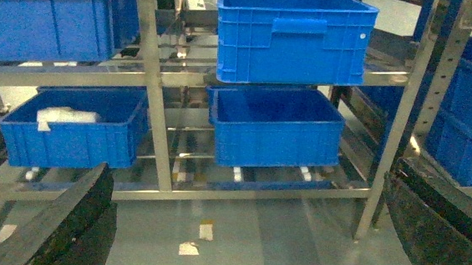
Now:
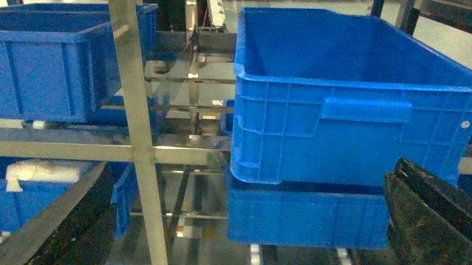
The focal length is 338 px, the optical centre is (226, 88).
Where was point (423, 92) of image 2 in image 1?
[334, 14]
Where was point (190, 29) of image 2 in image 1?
[178, 9]
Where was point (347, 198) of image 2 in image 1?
[305, 124]
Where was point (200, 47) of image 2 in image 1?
[187, 23]
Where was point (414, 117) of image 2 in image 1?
[330, 32]
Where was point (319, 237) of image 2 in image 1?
[286, 158]
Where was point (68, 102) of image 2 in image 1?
[95, 44]
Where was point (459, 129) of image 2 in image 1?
[359, 39]
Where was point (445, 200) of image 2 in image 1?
on the gripper
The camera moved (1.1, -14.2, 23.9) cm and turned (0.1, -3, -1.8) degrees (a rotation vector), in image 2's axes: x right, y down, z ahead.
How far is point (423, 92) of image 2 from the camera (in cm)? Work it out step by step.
Same point in image 1: (334, 14)
Lens distortion: small
With the camera's turn undone = (334, 14) rotated by (-0.1, 3, 1.8) degrees = (356, 17)
Parallax in y = 17 - 92 = -75 px
Pixels from centre = 17 - 88 = -71 px
Depth = (focal length × move down - pixels from centre × move ahead) / parallax = (338 × (-14.2) - (-71) × 23.9) / (-75) = (-4799.6 - (-1696.9)) / (-75) = -3102.7 / (-75) = 41.4 cm
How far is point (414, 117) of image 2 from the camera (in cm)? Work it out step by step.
Same point in image 1: (330, 32)
Lens distortion: small
With the camera's turn undone = (330, 32) rotated by (-0.1, 3, 1.8) degrees = (351, 35)
Parallax in y = 35 - 117 = -82 px
Pixels from centre = 35 - 88 = -53 px
Depth = (focal length × move down - pixels from centre × move ahead) / parallax = (338 × (-14.2) - (-53) × 23.9) / (-82) = (-4799.6 - (-1266.7)) / (-82) = -3532.9 / (-82) = 43.1 cm
